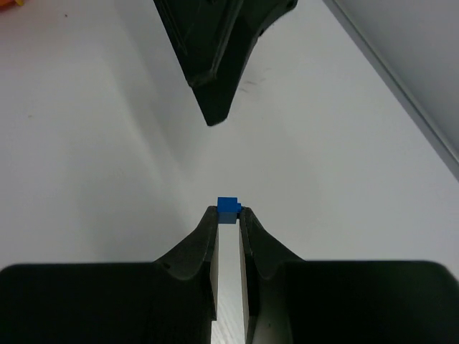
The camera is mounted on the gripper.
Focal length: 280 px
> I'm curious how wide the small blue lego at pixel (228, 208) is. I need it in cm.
roughly 1.1 cm
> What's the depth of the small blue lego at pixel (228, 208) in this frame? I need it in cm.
roughly 13.4 cm
